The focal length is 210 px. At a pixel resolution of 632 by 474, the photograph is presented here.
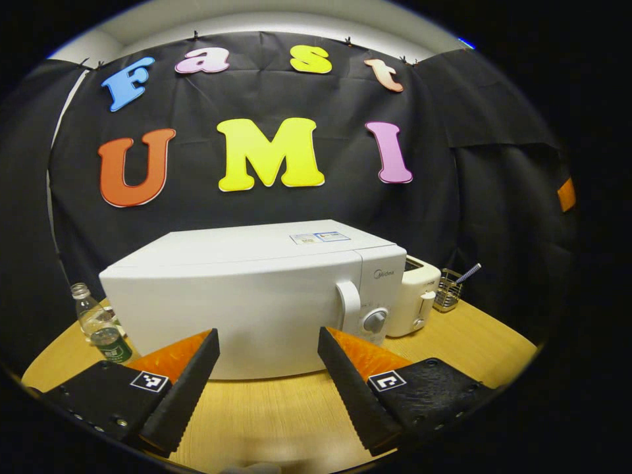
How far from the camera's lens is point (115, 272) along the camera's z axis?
6.14 inches

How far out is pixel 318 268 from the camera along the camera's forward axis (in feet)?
0.733

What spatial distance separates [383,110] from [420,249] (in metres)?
0.688

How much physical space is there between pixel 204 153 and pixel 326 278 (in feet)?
1.909

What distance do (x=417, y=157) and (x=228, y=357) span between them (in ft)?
3.182

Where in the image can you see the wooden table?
(262, 421)

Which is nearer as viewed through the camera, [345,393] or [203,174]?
[345,393]

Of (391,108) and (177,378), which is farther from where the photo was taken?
(391,108)

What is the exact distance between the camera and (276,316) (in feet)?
0.728

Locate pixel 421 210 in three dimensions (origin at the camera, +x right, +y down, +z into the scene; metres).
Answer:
(0.445, -0.121, 0.801)

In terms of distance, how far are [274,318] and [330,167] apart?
1.997ft

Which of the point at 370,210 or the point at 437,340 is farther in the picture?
the point at 370,210

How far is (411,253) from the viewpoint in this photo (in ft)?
2.683

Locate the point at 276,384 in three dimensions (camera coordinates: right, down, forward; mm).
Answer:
(-48, 272, 258)

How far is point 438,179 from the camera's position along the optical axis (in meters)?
0.809

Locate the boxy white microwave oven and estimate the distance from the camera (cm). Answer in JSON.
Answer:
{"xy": [255, 296], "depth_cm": 20.7}

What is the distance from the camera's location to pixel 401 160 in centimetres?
74.9

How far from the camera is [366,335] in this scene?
0.275m

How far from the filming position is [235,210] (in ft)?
1.964
